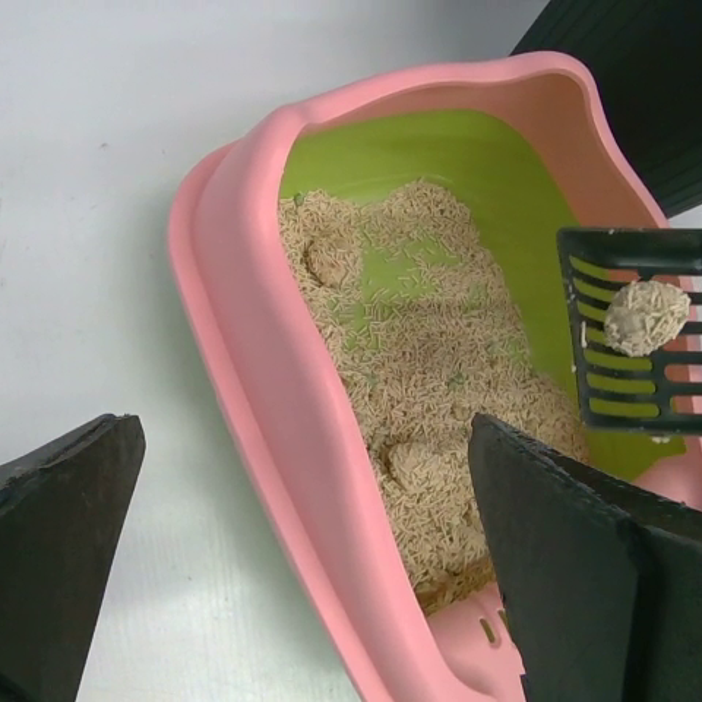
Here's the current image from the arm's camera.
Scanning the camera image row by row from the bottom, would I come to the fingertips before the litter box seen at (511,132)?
Yes.
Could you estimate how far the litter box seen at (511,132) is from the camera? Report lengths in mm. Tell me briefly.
373 mm from the camera.
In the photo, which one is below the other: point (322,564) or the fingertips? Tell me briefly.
In the photo, point (322,564) is below the fingertips.
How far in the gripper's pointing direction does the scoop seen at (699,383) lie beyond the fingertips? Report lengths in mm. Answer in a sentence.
It's 76 mm.
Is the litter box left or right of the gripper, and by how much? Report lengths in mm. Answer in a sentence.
I'd say 135 mm right.
